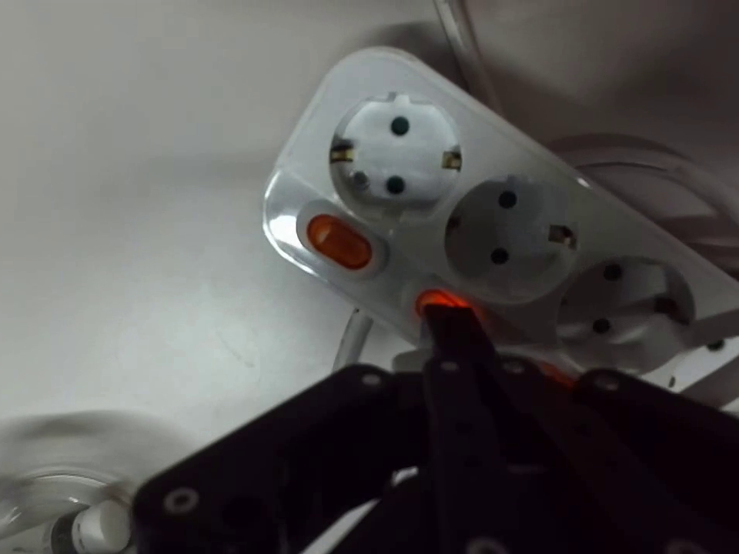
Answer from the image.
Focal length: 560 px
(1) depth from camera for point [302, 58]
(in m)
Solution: 0.21 meters
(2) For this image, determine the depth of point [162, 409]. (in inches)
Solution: 10 inches
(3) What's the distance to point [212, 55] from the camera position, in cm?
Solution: 21 centimeters
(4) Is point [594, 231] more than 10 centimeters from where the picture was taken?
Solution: Yes
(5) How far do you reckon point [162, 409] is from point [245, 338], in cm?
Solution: 5 centimeters
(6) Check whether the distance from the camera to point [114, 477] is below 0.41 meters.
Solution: Yes
